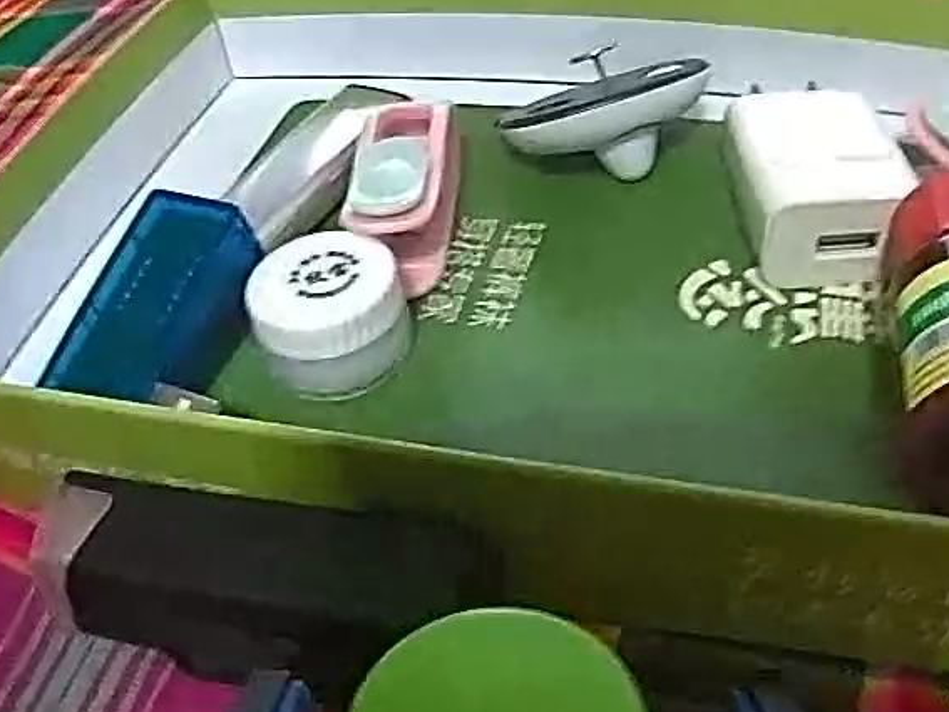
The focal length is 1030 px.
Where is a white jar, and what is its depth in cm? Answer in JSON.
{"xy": [332, 314], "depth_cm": 16.9}
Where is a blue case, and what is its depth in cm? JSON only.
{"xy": [156, 297], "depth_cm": 17.4}
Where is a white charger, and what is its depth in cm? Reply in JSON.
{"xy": [825, 205], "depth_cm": 17.4}
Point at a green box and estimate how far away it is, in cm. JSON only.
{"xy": [851, 598], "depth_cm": 12.7}
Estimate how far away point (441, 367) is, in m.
0.18
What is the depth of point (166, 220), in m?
0.18
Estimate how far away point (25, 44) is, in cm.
31.2
